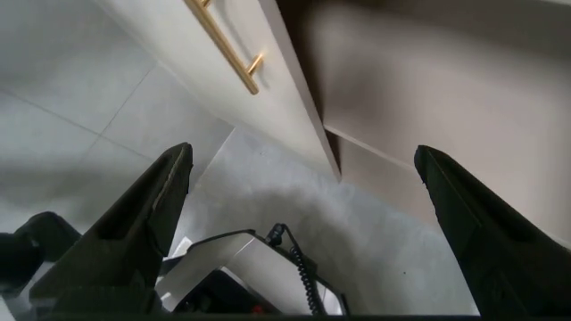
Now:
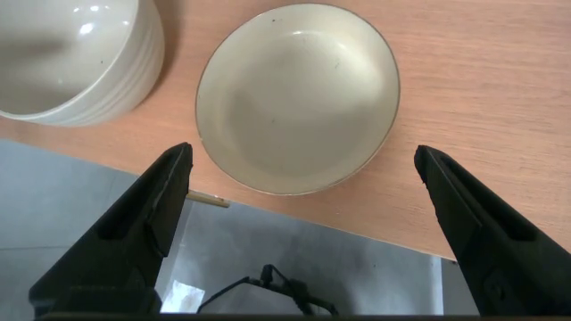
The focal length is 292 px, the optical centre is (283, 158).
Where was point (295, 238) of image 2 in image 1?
[320, 212]
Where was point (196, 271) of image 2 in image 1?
[204, 214]
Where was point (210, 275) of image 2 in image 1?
[217, 223]
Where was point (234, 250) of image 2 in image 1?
[249, 205]
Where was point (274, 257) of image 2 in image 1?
[290, 225]
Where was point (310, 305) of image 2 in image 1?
[317, 283]
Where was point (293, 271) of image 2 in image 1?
[306, 250]
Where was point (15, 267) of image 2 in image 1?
[15, 122]
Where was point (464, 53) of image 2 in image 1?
out of view
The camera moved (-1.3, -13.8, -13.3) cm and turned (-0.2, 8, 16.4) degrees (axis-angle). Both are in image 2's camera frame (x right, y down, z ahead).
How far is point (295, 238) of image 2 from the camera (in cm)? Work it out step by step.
In image 1: (320, 212)
Lens distortion: small
Corrected for the turn = (320, 212) rotated by (0.2, -8, -16.4) degrees = (293, 204)
Shift in y = 204 - 238 = -34 px
Pixels from centre = 204 - 158 = 46 px
Depth = (focal length * move down - pixels from centre * move ahead) / shift = (292 * (-13.8) - 46 * (-13.3)) / (-34) = (-4029.6 - (-611.8)) / (-34) = -3417.8 / (-34) = 100.5 cm
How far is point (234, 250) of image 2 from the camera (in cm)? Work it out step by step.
In image 1: (249, 205)
Lens distortion: small
Corrected for the turn = (249, 205) rotated by (0.2, -8, -16.4) degrees = (222, 219)
Shift in y = 219 - 250 = -31 px
Pixels from centre = 219 - 158 = 61 px
Depth = (focal length * move down - pixels from centre * move ahead) / shift = (292 * (-13.8) - 61 * (-13.3)) / (-31) = (-4029.6 - (-811.3)) / (-31) = -3218.3 / (-31) = 103.8 cm
